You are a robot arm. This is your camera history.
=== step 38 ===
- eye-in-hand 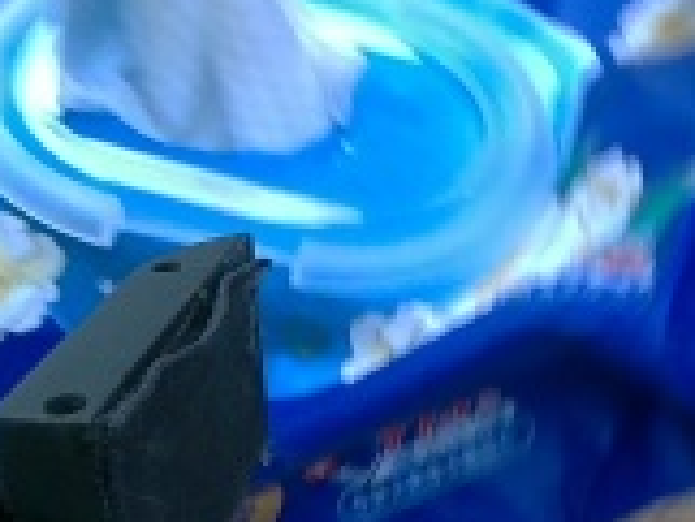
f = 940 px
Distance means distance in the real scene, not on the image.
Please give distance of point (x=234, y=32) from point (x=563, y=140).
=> 5.7 centimetres
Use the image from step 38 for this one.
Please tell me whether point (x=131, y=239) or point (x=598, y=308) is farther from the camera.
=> Point (x=131, y=239)
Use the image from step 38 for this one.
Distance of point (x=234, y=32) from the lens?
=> 15.8 centimetres
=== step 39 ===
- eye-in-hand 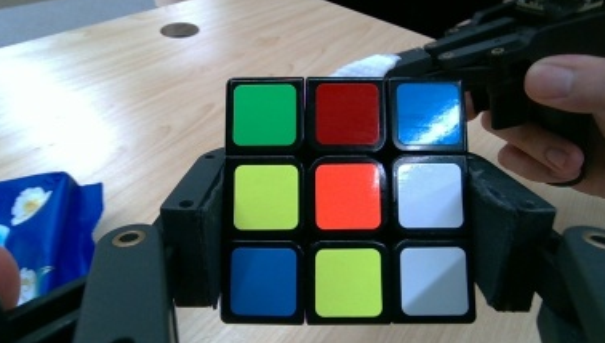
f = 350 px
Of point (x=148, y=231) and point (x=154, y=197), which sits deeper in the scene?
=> Point (x=154, y=197)
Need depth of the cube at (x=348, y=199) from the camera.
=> 8.6 centimetres
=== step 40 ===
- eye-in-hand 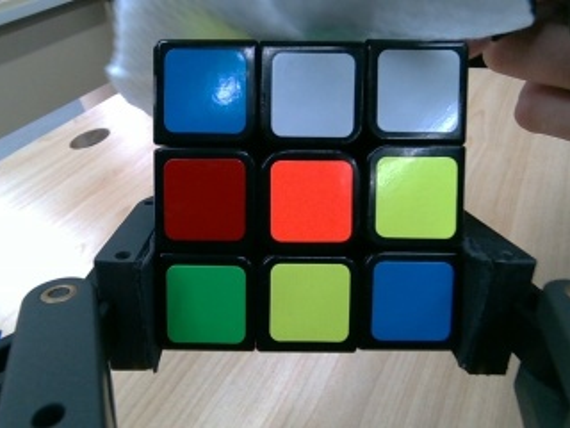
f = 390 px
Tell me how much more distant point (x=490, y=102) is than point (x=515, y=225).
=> 12.3 centimetres
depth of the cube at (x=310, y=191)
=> 8.0 centimetres
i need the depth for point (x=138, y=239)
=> 7.9 centimetres
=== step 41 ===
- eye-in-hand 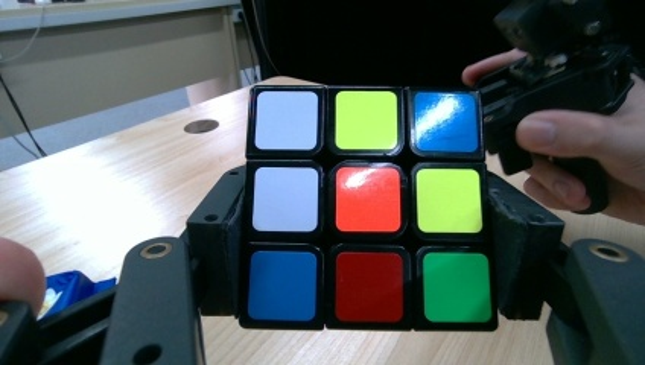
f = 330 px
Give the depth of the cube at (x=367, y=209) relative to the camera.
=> 8.3 centimetres
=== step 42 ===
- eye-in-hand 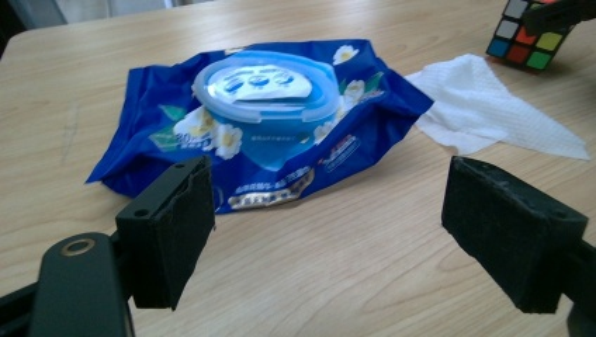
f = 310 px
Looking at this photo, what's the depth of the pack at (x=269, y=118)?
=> 19.3 centimetres
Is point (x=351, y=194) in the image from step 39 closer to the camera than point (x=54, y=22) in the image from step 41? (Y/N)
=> Y
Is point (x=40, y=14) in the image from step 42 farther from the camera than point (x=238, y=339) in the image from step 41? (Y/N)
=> Y
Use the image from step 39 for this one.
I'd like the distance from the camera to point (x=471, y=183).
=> 8.6 centimetres
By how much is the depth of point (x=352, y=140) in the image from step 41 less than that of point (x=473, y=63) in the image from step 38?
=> 8.4 centimetres
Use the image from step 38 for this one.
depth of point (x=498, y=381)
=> 14.1 centimetres
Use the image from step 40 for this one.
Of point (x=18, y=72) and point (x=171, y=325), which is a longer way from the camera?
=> Point (x=18, y=72)
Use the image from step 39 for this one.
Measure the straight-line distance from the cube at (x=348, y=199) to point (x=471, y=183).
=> 3.1 centimetres
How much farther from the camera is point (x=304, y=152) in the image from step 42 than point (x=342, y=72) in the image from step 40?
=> 11.7 centimetres
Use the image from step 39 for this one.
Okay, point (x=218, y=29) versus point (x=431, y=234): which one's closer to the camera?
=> Point (x=431, y=234)
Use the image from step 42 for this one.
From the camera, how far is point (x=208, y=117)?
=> 19.4 centimetres
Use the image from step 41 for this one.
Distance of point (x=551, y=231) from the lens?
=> 6.9 centimetres
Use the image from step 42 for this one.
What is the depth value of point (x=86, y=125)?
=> 25.3 centimetres
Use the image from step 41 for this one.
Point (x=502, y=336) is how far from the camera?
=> 20.3 centimetres
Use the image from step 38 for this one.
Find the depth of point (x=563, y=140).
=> 15.8 centimetres
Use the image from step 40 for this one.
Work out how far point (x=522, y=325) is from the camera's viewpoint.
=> 7.4 centimetres
